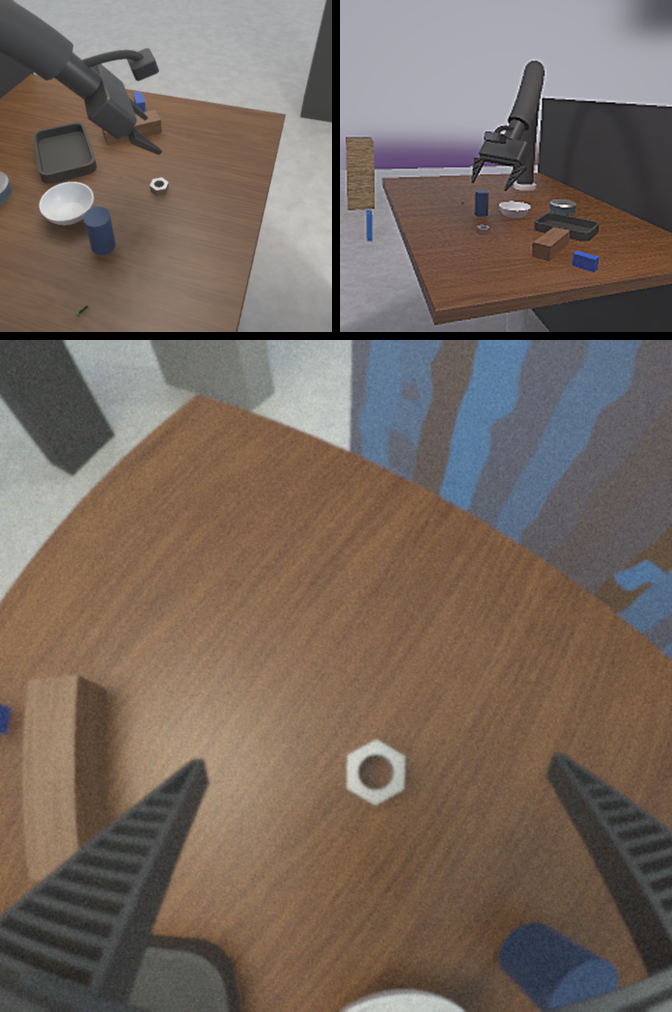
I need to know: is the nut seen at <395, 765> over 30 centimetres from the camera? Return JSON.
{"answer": false}
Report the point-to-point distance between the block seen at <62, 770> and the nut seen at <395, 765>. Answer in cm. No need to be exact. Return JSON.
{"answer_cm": 20}
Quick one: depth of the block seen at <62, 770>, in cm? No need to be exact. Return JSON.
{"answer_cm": 21}
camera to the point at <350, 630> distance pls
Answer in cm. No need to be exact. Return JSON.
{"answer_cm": 27}
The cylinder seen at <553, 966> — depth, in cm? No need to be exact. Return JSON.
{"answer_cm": 15}
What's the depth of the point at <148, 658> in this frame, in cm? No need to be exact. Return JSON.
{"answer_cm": 26}
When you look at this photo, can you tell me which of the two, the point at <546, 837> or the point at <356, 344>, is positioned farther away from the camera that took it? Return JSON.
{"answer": "point at <356, 344>"}
